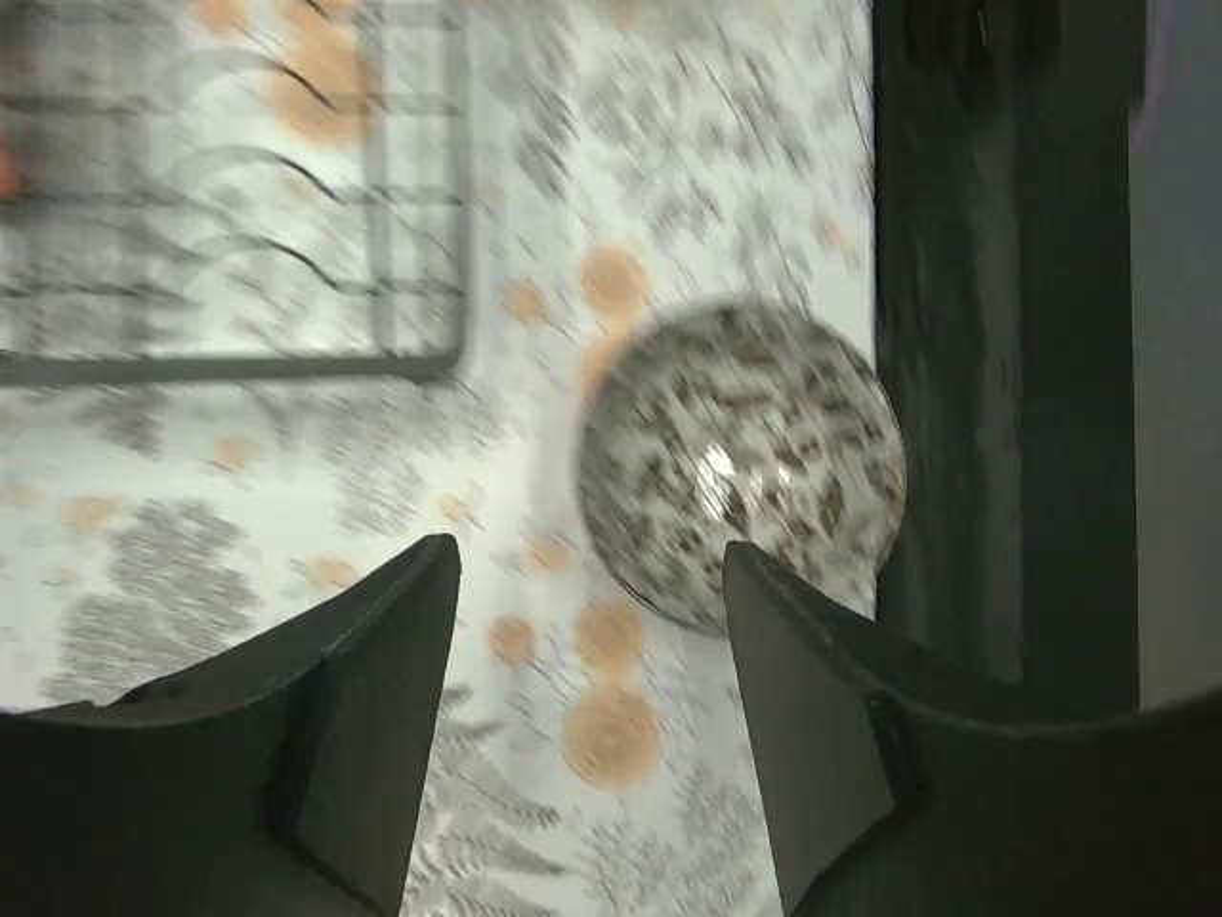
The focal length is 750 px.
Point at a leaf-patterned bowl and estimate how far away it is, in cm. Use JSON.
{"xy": [739, 425], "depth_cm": 30.7}
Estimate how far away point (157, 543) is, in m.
0.292
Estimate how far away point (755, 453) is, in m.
0.307
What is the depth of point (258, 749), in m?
0.065
